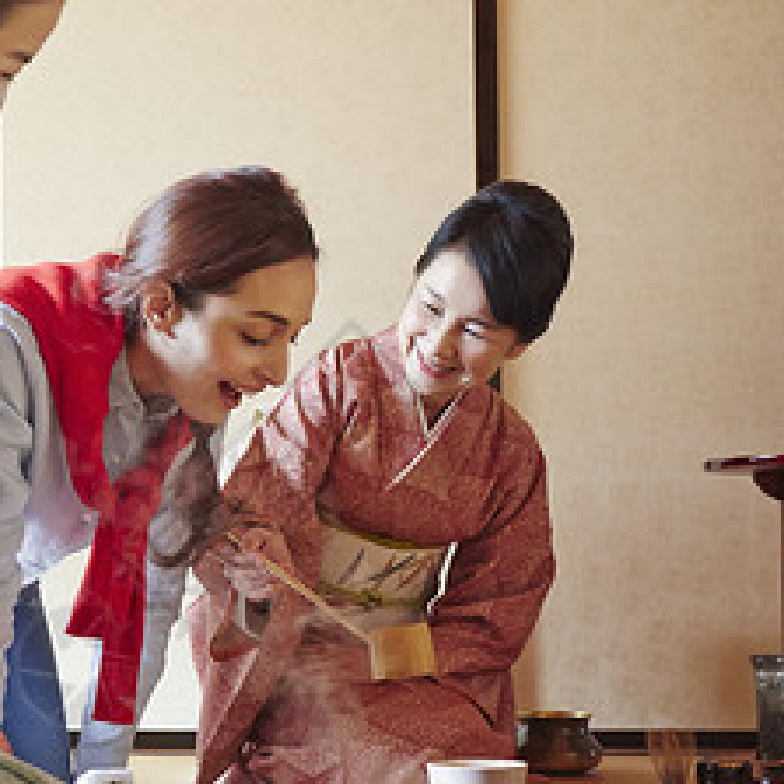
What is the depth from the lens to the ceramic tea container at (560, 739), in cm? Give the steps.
Edge pixels: (516, 749), (603, 749)
Physical size parallel to the image plane ≈ 21.1 cm
Apparent size = 603 - 516 = 87 px
Focal length ≈ 1540 px
Depth = focal length · physical size / apparent size = 1540 · 21.1 / 87 = 373.5 cm
